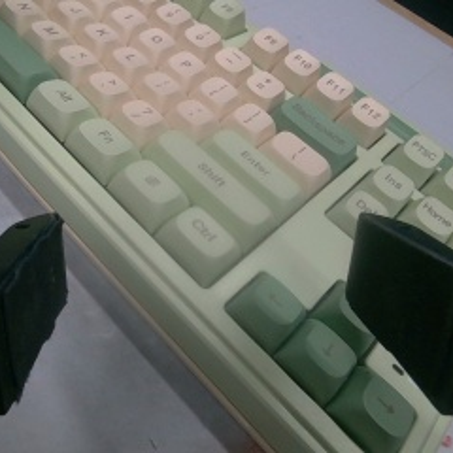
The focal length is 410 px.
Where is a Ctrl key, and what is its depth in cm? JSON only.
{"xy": [193, 238], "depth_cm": 12.3}
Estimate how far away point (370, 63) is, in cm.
29.4
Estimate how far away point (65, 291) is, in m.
0.095
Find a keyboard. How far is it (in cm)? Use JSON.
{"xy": [206, 151], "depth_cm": 15.0}
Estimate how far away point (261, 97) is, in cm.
16.9
